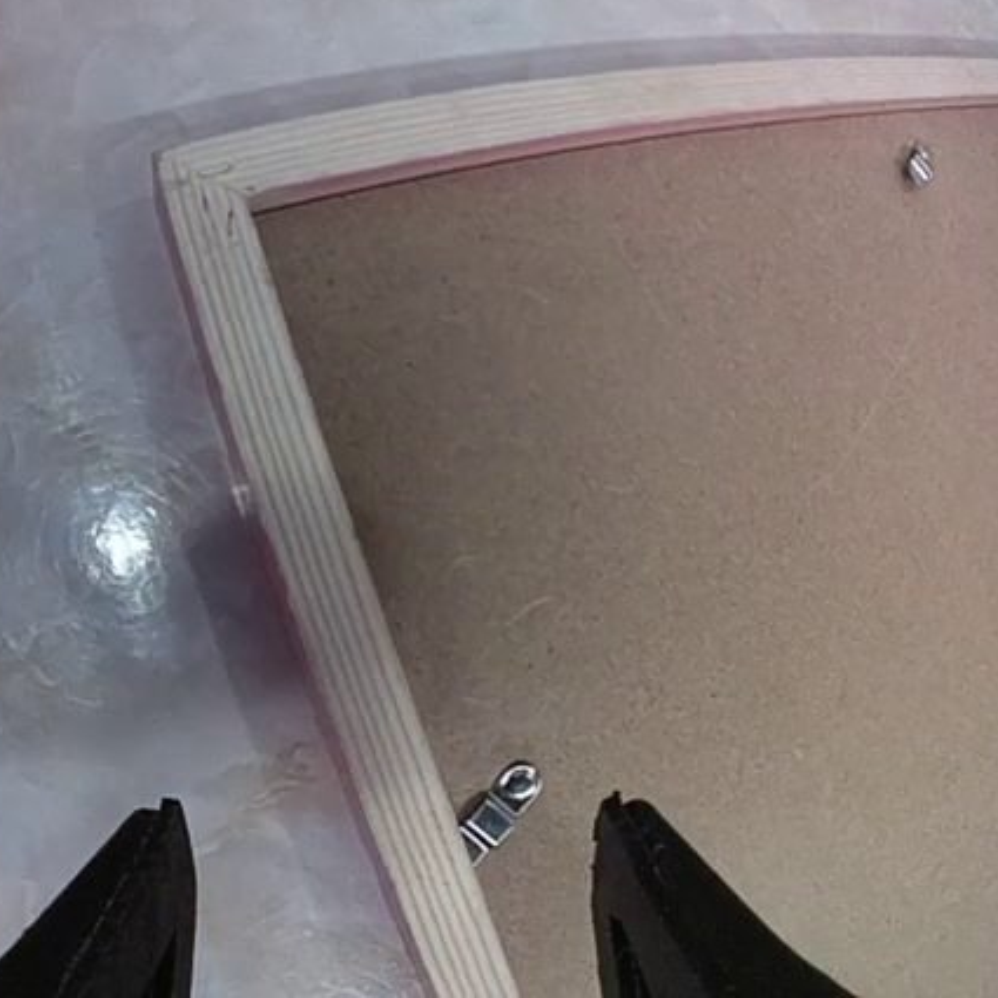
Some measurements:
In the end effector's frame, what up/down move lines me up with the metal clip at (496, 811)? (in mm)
down 35 mm

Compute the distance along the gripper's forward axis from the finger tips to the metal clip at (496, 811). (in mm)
approx. 32 mm

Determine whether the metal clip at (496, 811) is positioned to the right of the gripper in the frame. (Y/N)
Y

